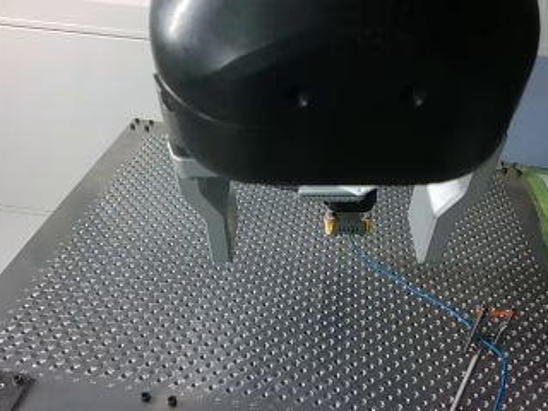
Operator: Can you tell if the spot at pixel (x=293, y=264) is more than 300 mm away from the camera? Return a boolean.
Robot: True
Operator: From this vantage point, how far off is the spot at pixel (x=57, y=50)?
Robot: 1613 mm or so.
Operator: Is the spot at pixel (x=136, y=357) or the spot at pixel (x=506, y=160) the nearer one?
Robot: It's the spot at pixel (x=136, y=357).
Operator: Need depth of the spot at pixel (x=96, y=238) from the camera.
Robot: Roughly 793 mm.
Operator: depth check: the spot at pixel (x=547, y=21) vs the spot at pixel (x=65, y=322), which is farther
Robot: My answer is the spot at pixel (x=547, y=21).
